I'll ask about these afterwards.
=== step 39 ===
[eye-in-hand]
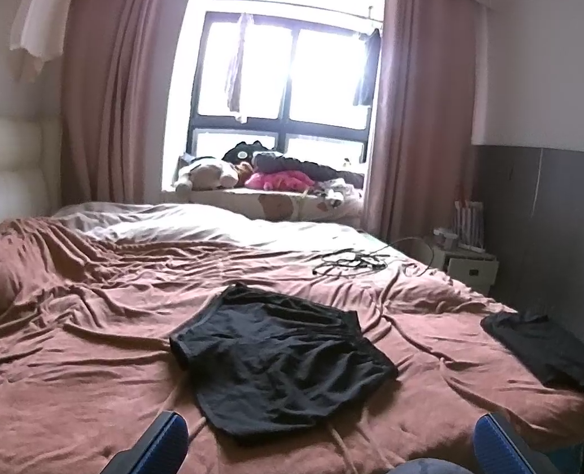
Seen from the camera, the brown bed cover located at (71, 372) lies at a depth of 0.47 metres.
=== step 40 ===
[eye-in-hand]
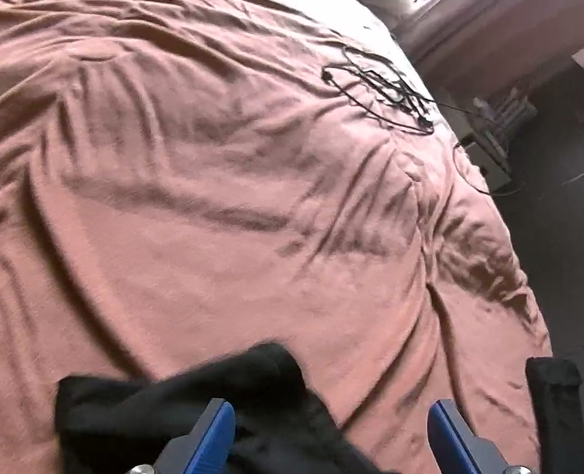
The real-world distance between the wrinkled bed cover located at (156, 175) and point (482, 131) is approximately 1.42 metres.
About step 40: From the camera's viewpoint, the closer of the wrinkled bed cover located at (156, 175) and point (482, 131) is the wrinkled bed cover located at (156, 175).
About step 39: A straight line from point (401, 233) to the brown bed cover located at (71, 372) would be 1.91 metres long.
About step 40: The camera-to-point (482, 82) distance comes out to 1.34 metres.
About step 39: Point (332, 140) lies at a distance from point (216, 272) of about 2.11 metres.
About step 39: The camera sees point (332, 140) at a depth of 2.85 metres.
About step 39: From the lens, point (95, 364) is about 0.51 metres away.
